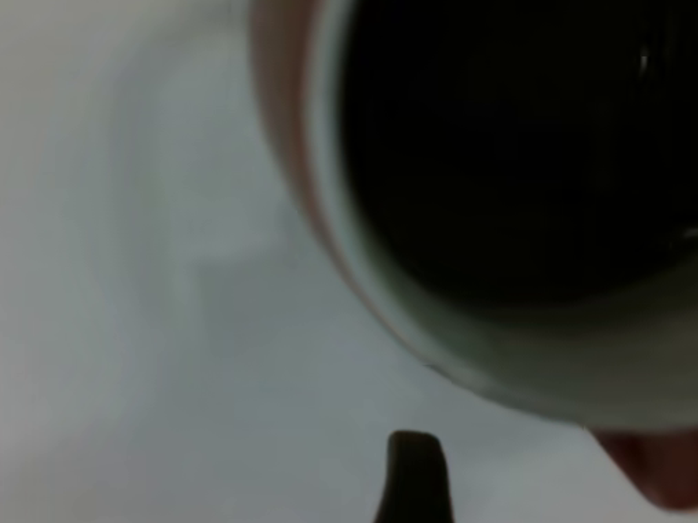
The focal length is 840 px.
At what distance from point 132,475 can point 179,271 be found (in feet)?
0.193

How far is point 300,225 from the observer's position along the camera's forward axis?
20.0 cm

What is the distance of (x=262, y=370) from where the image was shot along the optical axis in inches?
8.35

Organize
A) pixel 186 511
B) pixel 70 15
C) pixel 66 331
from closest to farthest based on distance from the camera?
pixel 70 15
pixel 66 331
pixel 186 511

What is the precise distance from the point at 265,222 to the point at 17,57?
0.215ft

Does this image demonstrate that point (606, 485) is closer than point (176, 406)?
No

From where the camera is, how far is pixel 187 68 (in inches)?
7.28

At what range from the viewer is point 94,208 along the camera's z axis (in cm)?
19.3

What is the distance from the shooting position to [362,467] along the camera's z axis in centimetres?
22.5

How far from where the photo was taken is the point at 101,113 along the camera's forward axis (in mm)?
186

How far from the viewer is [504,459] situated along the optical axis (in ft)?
0.748

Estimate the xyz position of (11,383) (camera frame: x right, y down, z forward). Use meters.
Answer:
(-0.084, 0.030, 0.206)

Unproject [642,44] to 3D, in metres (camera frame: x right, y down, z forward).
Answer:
(0.064, -0.048, 0.189)

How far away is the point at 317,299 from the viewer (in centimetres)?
20.7

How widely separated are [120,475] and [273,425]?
42 mm

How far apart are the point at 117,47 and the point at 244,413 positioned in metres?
0.096

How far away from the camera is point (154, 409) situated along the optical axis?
213 mm

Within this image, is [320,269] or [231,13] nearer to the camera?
[231,13]

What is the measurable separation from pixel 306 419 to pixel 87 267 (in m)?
0.068

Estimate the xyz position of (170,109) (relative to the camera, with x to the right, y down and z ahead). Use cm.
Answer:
(-4.0, -3.4, 18.7)

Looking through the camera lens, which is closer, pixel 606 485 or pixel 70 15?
pixel 70 15

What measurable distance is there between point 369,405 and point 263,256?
50 millimetres

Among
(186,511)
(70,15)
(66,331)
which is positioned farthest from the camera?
(186,511)
